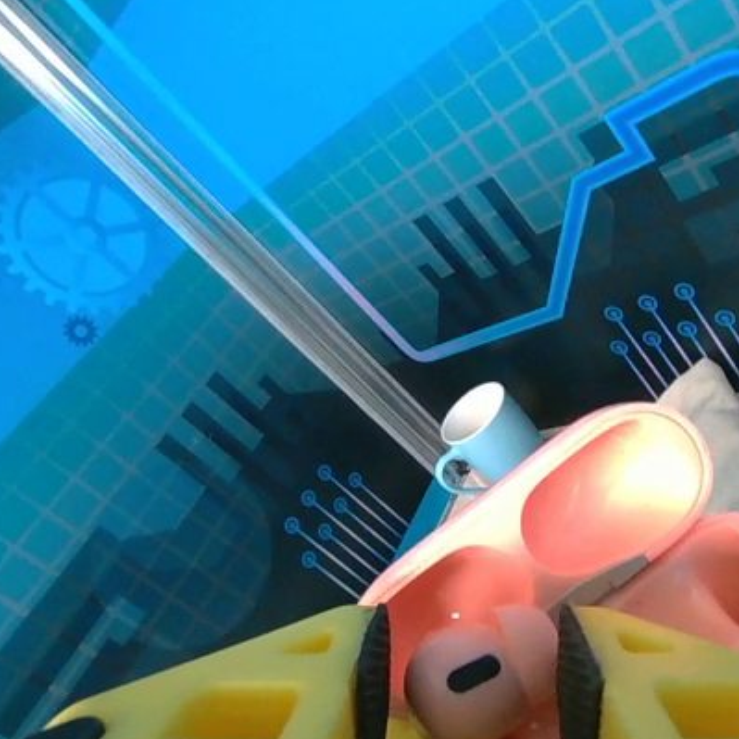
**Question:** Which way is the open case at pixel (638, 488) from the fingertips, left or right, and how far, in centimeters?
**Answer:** Roughly 2.4cm to the right.

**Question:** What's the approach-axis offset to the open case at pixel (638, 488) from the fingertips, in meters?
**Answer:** 0.018m ahead.

